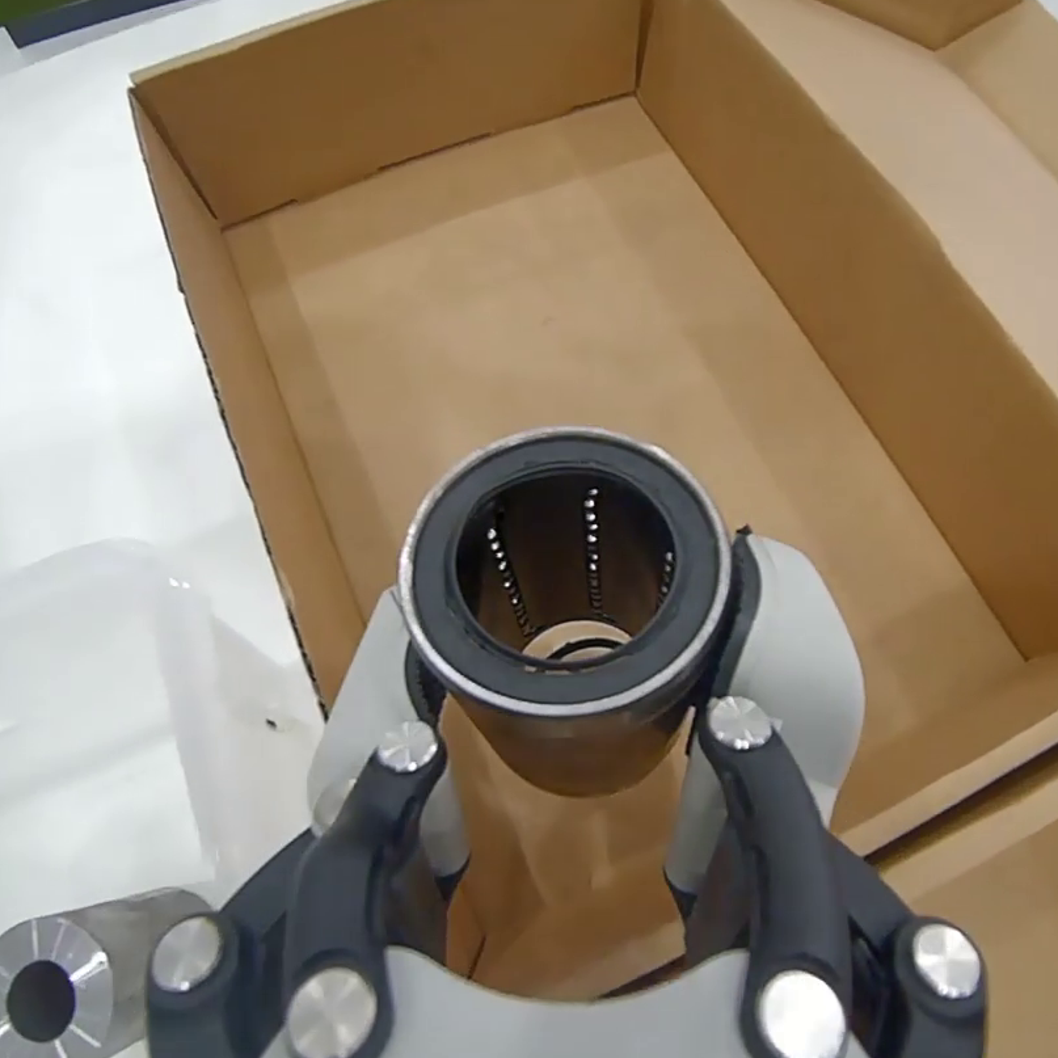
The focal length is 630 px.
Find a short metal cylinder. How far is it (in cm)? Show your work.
Location: (37, 1003)
Edges: (77, 910), (109, 1056)
Size in pixels = √((109 − 77)² + (1056 − 910)²) = 149 px
Physical size ≈ 3.4 cm
Depth = focal length × physical size / size in pixels = 630 × 3.4 / 149 = 14.4 cm
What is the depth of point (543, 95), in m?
0.273
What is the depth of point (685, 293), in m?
0.255
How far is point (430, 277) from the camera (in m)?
0.256
